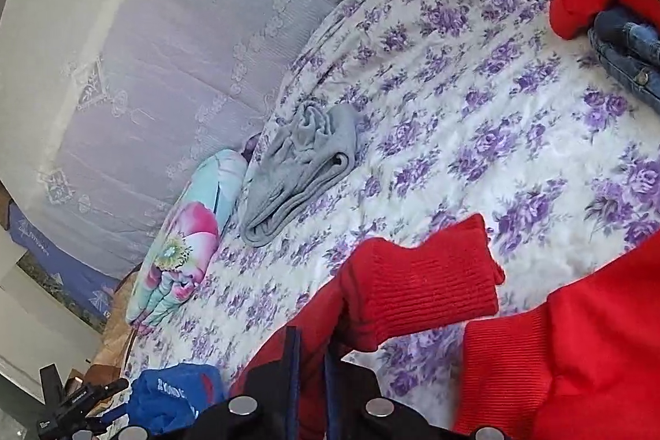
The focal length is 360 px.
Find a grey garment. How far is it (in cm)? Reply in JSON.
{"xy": [310, 154], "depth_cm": 51.8}
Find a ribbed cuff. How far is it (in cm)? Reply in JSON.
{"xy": [506, 379], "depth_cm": 13.2}
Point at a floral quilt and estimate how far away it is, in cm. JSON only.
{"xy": [497, 118], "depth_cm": 27.5}
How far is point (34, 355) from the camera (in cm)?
147.8
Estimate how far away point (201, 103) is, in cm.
87.0
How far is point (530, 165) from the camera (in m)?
0.211
